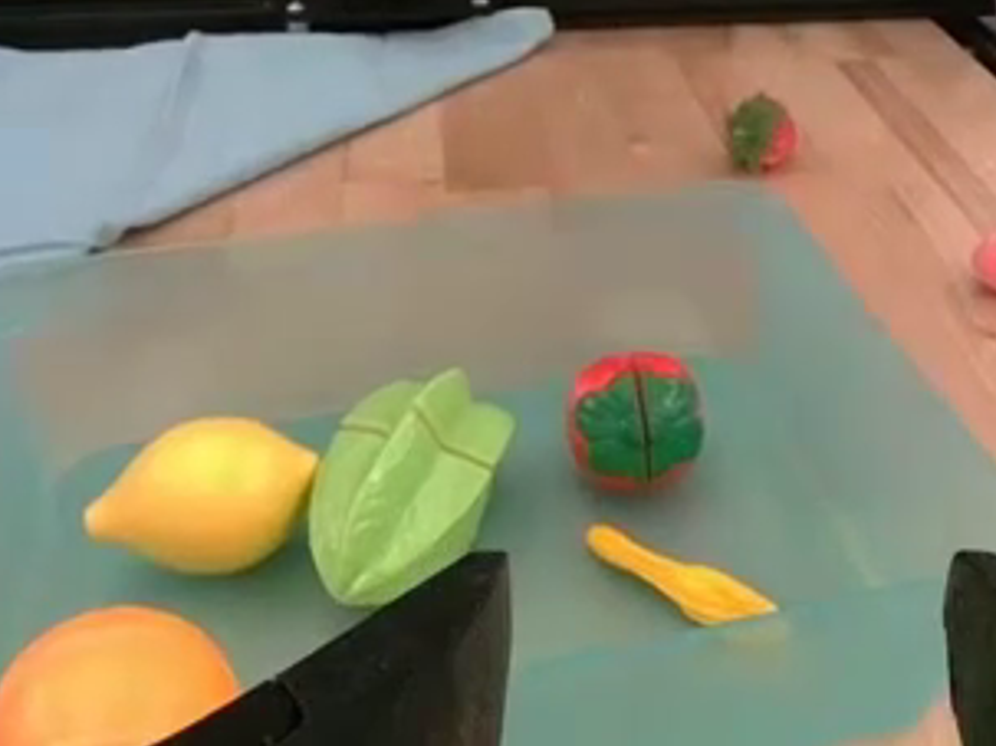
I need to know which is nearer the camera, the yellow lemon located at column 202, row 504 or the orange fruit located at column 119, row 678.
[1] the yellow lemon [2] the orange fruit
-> [2] the orange fruit
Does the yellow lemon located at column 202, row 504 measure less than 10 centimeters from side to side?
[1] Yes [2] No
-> [1] Yes
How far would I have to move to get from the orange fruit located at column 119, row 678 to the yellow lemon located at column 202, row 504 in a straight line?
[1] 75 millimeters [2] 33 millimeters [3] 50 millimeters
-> [1] 75 millimeters
